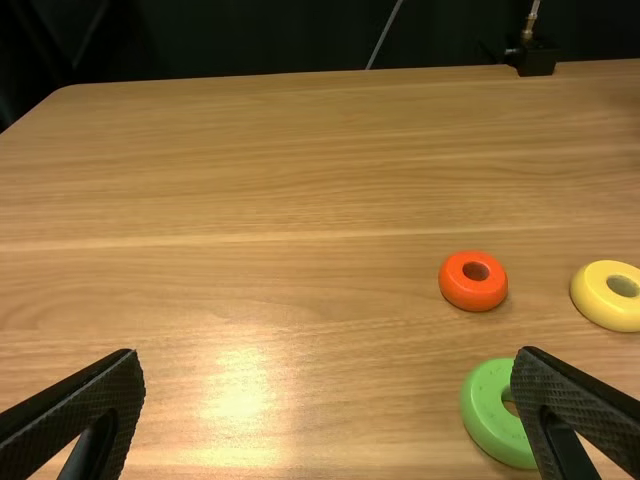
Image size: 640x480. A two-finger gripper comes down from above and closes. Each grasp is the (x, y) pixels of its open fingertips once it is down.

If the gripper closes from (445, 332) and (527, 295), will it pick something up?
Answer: No

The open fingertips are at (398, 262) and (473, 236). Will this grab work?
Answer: No

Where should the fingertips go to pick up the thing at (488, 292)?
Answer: [[422, 273], [521, 305]]

